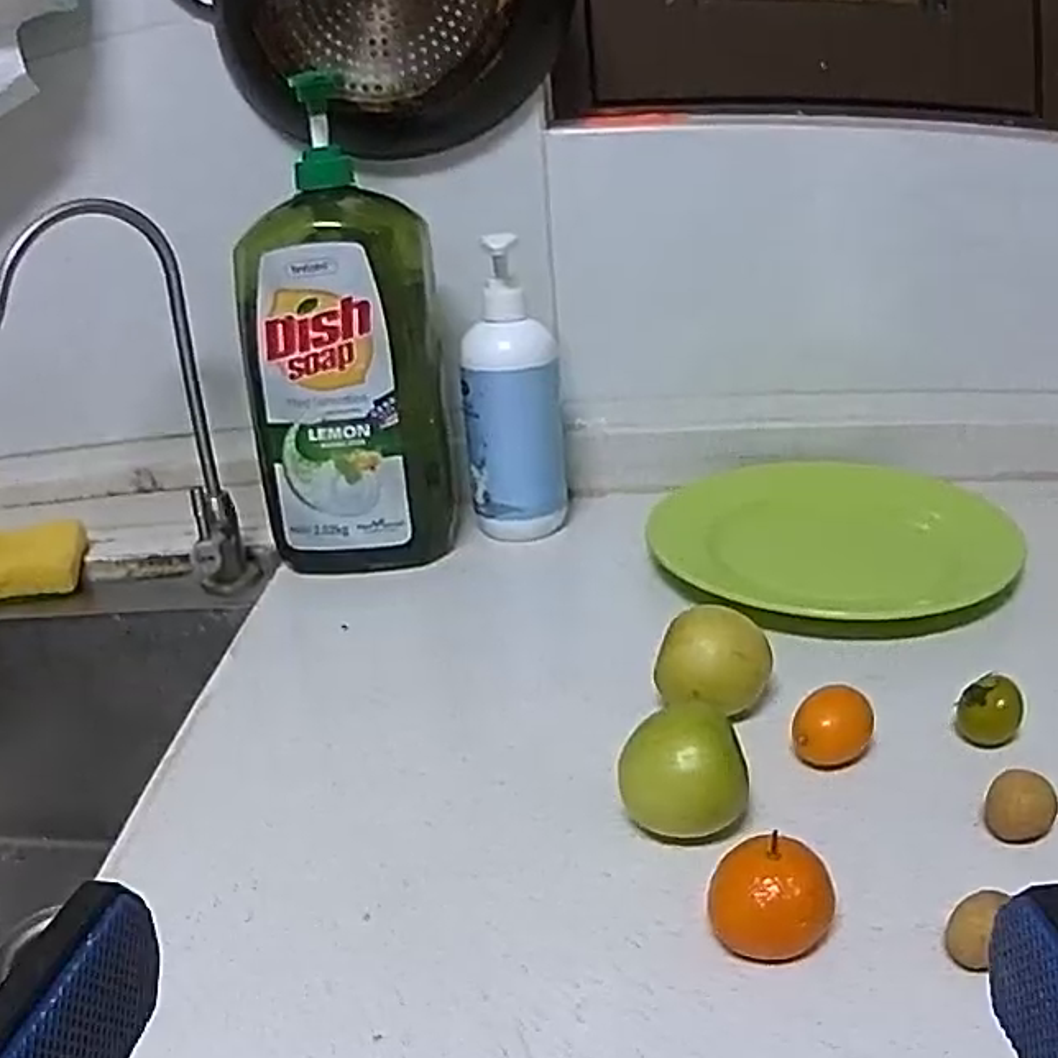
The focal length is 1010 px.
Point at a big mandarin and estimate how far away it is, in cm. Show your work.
Location: (771, 907)
Edge pixels: (708, 907), (834, 889)
Span in the image = sqrt((834 - 708)^2 + (907 - 889)^2) = 127 px
True span ≈ 4.0 cm
Distance = focal length * true span / span in the image = 1010 * 4.0 / 127 = 31.8 cm
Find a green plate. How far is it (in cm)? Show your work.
Location: (799, 536)
Edge pixels: (648, 529), (1023, 556)
Span in the image = sqrt((1023 - 648)^2 + (556 - 529)^2) = 376 px
True span ≈ 21.9 cm
Distance = focal length * true span / span in the image = 1010 * 21.9 / 376 = 58.8 cm
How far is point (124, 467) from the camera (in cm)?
69.3
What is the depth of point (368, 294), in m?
0.524
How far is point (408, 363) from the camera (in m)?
0.551
